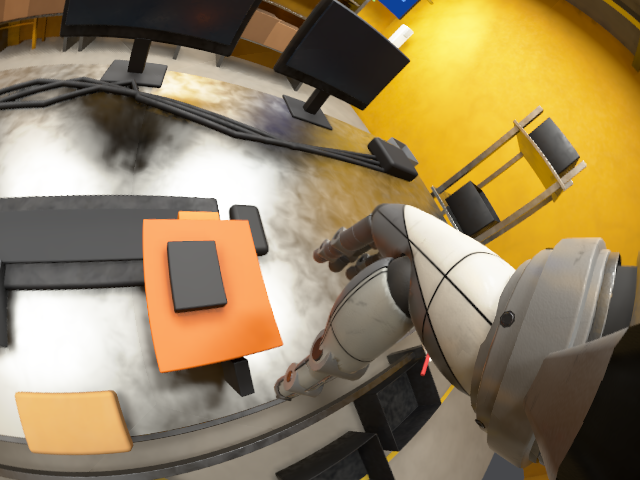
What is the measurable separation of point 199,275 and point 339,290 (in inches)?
14.88

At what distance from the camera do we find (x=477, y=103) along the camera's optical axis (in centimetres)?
242.4

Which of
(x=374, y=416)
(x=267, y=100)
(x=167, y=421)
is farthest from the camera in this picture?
(x=374, y=416)

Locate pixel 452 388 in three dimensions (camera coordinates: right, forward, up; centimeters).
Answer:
(128.0, 179.5, -143.4)

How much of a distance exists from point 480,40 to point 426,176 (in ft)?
7.906

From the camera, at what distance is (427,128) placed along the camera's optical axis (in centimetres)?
306.4

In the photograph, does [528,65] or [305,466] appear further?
[528,65]

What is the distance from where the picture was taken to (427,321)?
0.207 feet

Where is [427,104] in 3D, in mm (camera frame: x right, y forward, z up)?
(1615, 3007, 2035)

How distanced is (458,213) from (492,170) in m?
1.789

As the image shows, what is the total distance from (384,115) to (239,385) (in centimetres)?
423.6

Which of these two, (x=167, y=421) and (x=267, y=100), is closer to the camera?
(x=167, y=421)

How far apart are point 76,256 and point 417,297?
17.38 inches

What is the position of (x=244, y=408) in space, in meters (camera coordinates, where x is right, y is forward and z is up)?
(-0.122, 0.313, -0.272)

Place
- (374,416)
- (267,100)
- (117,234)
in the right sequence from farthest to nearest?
(374,416) > (267,100) > (117,234)

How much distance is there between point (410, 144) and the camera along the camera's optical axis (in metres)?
3.309

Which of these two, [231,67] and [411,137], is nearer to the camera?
[231,67]

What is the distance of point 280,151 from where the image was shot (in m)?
0.713

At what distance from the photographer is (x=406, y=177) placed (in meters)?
1.185

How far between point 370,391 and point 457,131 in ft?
10.579

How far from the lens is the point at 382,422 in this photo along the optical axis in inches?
41.61

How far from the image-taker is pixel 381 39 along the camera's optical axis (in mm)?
682

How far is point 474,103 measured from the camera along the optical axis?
245.7 centimetres
